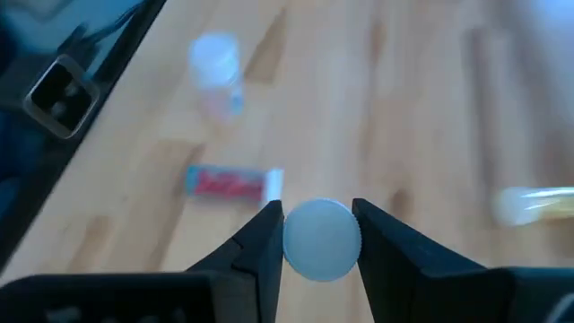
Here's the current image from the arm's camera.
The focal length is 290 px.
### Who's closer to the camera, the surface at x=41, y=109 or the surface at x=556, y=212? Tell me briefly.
The surface at x=41, y=109 is nearer the lens.

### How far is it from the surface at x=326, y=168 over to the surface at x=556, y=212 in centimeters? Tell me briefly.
Roughly 18.0 cm in a straight line.

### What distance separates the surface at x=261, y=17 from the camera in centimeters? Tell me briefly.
Close to 29.5 cm.

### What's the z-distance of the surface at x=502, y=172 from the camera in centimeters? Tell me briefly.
That's 23.5 cm.

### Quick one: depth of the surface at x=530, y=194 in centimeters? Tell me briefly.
That's 22.1 cm.

